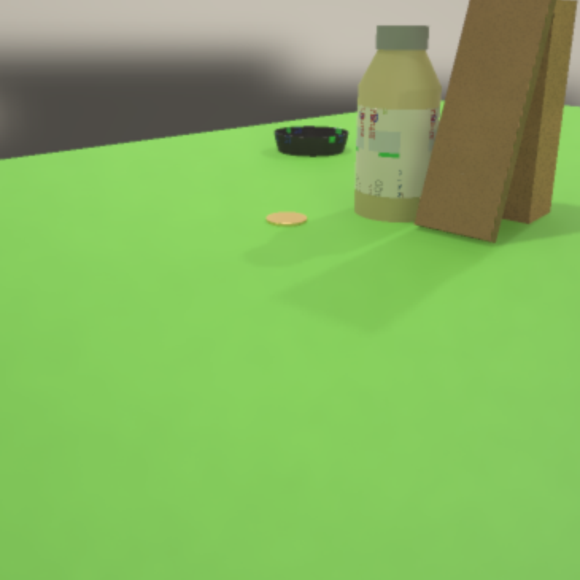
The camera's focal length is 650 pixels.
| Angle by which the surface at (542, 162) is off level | 89 degrees |
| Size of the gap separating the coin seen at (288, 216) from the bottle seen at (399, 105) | 0.033 meters |
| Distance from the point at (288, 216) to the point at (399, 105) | 0.091 meters |
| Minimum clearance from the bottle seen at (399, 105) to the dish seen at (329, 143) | 0.151 meters |
